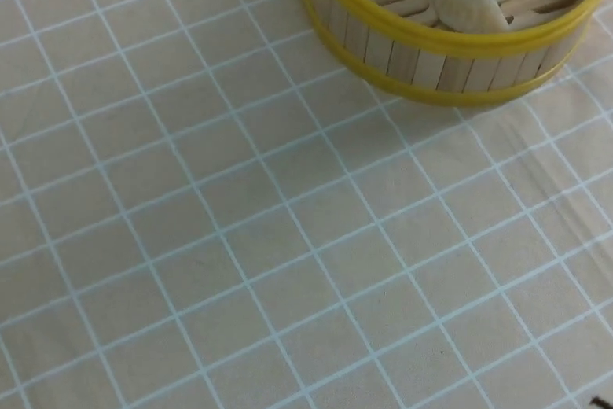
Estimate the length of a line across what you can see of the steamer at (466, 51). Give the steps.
Actual span ≈ 17.4 cm
Edge pixels: (331, 51), (572, 51)
Apparent span = 572 − 331 = 241 px
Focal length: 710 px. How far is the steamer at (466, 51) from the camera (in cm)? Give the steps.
Depth = focal length × actual span ÷ apparent span = 710 × 17.4 ÷ 241 = 51.3 cm
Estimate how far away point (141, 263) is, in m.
0.447
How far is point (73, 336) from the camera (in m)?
0.426
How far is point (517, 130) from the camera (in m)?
0.519
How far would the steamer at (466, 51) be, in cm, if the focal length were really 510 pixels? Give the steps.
Depth = focal length × actual span ÷ apparent span = 510 × 17.4 ÷ 241 = 36.8 cm
